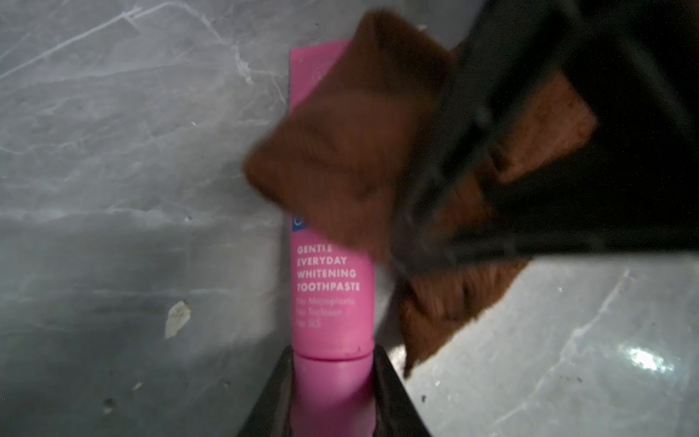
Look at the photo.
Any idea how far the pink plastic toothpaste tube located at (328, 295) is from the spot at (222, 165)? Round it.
3 inches
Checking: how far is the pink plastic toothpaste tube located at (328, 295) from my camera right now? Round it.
3 inches
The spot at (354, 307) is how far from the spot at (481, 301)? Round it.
2 inches
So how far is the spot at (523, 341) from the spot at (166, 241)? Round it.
6 inches
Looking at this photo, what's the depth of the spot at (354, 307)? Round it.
3 inches
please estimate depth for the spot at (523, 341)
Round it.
4 inches
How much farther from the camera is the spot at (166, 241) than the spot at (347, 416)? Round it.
1 inch
